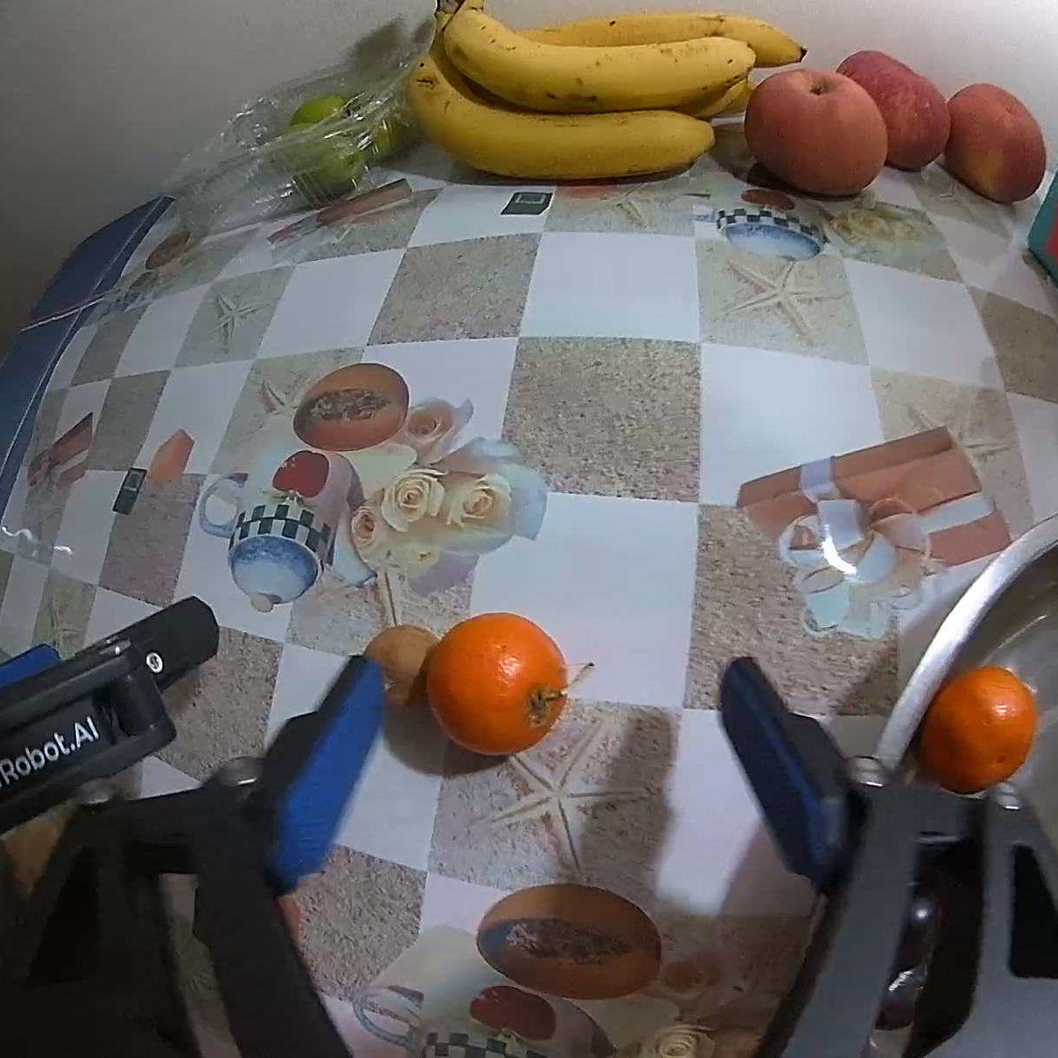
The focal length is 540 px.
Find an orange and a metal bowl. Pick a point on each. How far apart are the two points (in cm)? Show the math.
Orange: at (498, 683), depth ≈ 12.0 cm
Metal bowl: at (994, 576), depth ≈ 10.5 cm
Difference in the image plane ≈ 13.2 cm
Depth difference = 12.0 - 10.5 = 1.5 cm
Distance = sqrt(difference in the image plane^2 + depth difference^2) = sqrt(13.2^2 + 1.5^2) = 13.3 cm
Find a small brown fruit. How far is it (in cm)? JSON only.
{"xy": [397, 656], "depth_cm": 13.6}
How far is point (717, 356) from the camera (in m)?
0.176
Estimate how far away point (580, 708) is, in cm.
14.5
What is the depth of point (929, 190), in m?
0.203
